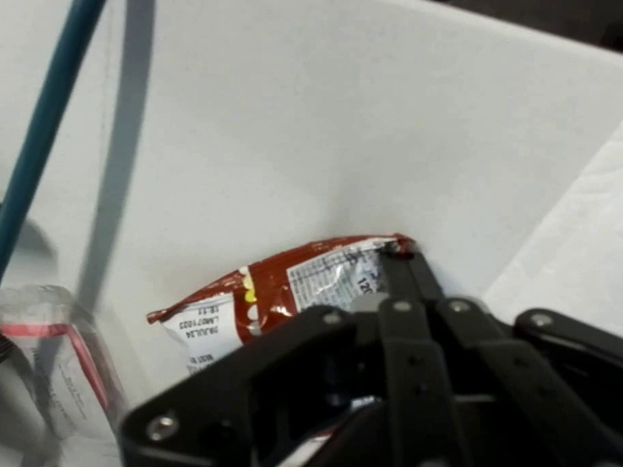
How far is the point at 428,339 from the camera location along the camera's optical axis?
0.354 ft

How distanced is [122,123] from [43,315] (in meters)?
0.099

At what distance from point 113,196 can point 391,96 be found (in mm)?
111

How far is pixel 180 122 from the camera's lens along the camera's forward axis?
6.83 inches

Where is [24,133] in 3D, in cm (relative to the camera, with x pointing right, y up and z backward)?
(-10.8, 3.8, -18.8)

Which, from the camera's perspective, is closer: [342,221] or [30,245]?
[342,221]

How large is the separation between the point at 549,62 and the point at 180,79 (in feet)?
0.375

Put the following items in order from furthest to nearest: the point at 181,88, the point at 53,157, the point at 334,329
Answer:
1. the point at 53,157
2. the point at 181,88
3. the point at 334,329

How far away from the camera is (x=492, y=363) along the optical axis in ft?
0.321

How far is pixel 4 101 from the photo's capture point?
18.4 centimetres

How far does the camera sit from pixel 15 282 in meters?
0.222

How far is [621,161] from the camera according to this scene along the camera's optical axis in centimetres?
14.6

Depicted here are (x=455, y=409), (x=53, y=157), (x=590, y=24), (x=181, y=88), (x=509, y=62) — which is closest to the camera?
(x=455, y=409)

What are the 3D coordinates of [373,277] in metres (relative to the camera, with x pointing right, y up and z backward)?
(0.020, -0.014, -0.161)

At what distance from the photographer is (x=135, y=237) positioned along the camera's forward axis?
0.198 m

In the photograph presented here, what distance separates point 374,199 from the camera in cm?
16.9

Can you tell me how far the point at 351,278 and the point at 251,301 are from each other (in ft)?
0.120

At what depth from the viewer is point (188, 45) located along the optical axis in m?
0.162

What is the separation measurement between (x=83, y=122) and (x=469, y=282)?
0.150 metres

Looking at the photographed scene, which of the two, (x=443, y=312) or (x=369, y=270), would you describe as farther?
(x=369, y=270)

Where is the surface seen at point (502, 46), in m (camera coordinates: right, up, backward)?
(0.054, 0.053, -0.143)

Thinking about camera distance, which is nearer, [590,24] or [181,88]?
[181,88]

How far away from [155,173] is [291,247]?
0.187 feet
